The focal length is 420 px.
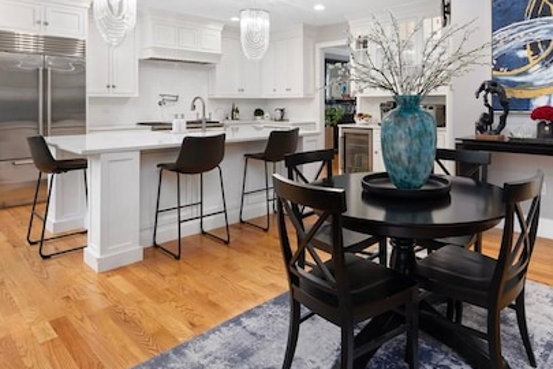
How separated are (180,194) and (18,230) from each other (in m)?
1.68

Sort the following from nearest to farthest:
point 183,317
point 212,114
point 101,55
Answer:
point 183,317 → point 101,55 → point 212,114

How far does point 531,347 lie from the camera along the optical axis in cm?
179

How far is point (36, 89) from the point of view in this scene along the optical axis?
5127 mm

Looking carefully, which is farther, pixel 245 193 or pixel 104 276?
pixel 245 193

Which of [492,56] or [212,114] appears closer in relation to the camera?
[492,56]

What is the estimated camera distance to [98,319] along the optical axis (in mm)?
2482

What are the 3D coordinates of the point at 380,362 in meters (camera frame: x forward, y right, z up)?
(1.87, 0.47, -0.78)

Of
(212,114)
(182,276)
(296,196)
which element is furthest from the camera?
(212,114)

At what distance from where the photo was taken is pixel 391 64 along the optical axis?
75.5 inches

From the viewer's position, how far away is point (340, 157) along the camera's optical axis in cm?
655

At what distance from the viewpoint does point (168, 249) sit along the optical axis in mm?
3520

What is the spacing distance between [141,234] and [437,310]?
240 centimetres

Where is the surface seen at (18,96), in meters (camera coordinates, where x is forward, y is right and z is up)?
(5.05, -2.84, 1.01)

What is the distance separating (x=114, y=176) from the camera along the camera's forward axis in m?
3.09

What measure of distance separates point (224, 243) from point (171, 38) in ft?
12.1

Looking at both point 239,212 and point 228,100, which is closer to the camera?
point 239,212

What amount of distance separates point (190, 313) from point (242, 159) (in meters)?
1.92

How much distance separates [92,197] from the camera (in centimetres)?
320

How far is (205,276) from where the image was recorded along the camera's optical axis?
9.72 ft

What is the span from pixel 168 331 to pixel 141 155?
62.4 inches

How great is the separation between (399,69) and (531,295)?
63.2 inches

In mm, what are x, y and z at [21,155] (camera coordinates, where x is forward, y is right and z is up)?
(5220, -2864, 368)
